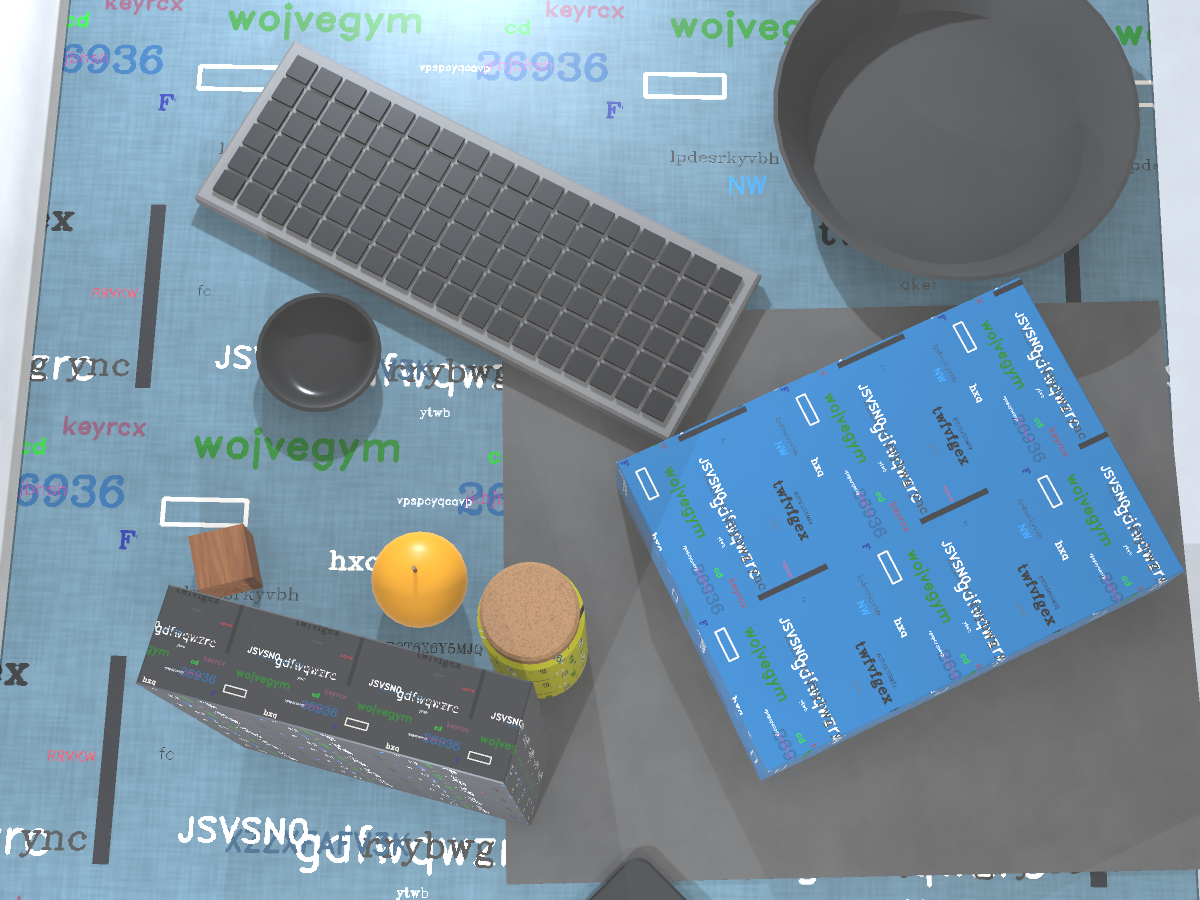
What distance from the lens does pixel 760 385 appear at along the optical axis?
1257mm

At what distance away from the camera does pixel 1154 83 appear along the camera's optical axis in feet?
7.124

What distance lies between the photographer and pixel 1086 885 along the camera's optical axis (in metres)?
1.174

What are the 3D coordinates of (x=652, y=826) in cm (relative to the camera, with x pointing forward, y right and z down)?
(118.4, 3.2, 23.2)

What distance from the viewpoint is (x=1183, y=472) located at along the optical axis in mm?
2053

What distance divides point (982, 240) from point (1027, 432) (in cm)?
16.0

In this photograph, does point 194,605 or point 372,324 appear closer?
point 194,605

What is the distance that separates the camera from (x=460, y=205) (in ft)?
4.188

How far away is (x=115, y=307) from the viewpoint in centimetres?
127.6

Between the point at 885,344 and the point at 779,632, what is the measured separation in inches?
7.67

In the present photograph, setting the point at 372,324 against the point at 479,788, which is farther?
the point at 372,324

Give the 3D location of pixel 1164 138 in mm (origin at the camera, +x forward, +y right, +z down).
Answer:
(2154, 632, -349)

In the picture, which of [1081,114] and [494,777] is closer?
[494,777]

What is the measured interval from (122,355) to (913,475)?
52.1 centimetres

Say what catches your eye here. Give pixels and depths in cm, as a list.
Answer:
- jar (534, 627): 107.1 cm
- keyboard (480, 241): 126.6 cm

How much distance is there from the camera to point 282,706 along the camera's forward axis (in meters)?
0.923

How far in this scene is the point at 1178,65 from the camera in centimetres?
217.7

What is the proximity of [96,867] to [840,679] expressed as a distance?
47.0 cm
